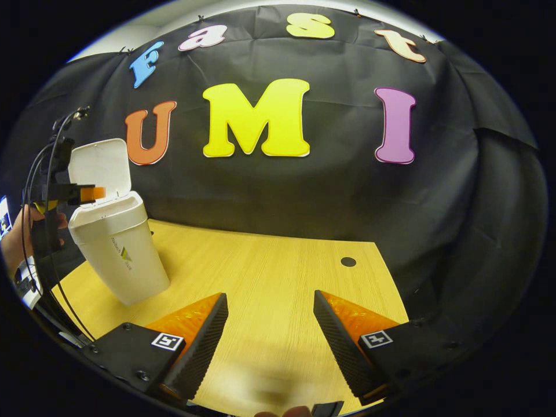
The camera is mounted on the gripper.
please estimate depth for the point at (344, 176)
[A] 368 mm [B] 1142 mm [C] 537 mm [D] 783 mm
C

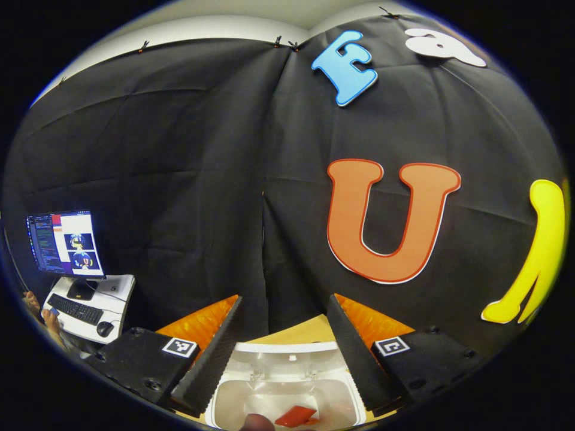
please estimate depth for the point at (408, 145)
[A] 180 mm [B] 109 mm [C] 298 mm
C

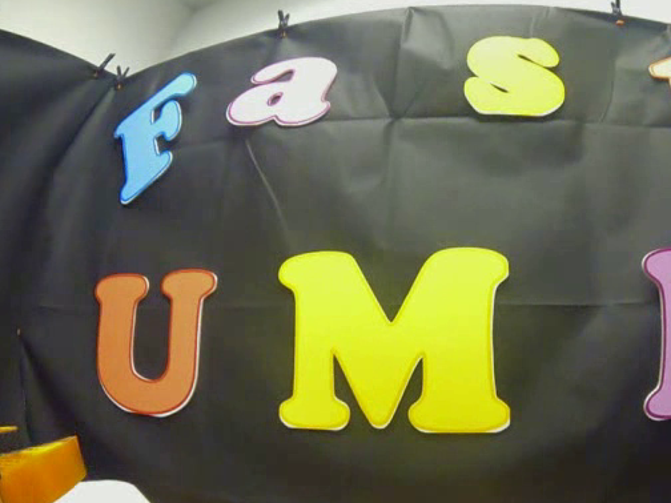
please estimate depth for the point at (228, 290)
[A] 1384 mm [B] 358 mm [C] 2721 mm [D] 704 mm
D

